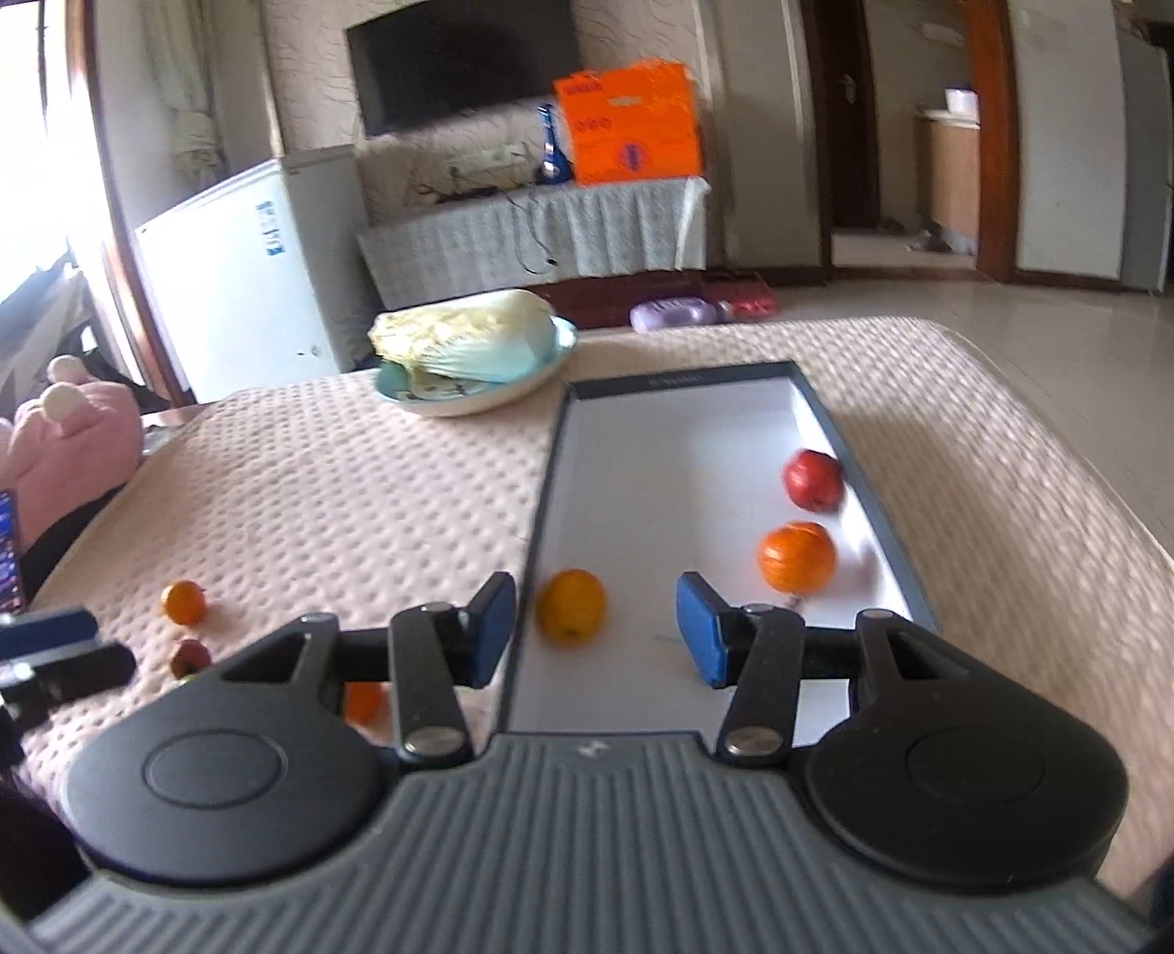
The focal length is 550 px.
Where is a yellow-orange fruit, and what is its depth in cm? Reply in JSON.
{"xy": [571, 606], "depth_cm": 23.9}
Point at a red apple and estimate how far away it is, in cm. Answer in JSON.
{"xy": [813, 480], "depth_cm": 28.8}
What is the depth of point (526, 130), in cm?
185.0
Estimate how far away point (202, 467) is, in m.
0.47
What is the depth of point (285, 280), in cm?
160.1
